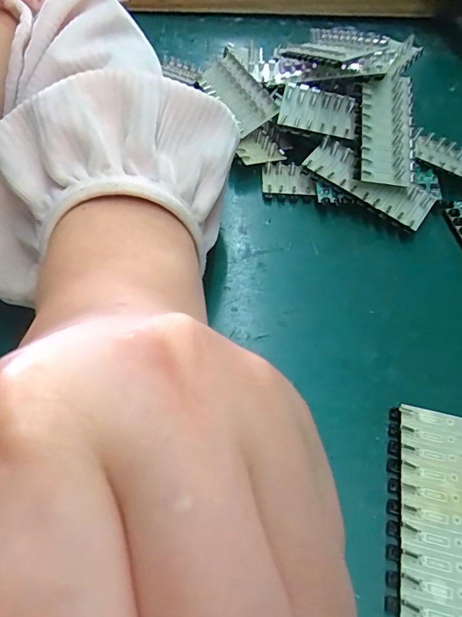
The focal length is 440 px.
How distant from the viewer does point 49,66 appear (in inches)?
7.94

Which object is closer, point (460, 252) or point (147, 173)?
point (147, 173)

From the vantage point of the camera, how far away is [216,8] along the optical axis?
1.540ft

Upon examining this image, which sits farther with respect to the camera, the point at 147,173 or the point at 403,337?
the point at 403,337

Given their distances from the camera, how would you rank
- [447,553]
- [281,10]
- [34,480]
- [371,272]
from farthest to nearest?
[281,10], [371,272], [447,553], [34,480]

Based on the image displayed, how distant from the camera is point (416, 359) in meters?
0.21

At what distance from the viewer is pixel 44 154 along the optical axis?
16.5cm

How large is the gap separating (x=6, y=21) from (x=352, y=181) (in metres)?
0.20

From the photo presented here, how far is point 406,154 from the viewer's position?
26.6 cm

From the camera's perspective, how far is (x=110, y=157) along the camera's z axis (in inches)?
6.45

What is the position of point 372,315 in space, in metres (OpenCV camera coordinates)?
(0.074, 0.004, 0.231)

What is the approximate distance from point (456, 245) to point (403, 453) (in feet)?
0.47

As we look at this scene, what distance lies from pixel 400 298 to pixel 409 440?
0.08 meters

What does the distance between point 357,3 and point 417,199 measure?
310 millimetres

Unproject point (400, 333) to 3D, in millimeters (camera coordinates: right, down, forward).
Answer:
(87, 12, 223)

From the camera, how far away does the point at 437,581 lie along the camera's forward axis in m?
0.15

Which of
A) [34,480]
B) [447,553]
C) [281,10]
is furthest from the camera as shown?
[281,10]

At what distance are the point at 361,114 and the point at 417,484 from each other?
0.704 feet

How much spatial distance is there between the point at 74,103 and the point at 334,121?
0.17 meters

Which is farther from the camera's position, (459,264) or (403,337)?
(459,264)

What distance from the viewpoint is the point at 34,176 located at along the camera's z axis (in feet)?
0.56

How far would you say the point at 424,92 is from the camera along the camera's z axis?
1.276ft

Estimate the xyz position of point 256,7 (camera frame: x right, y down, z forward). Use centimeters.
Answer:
(2.8, -33.4, 48.7)
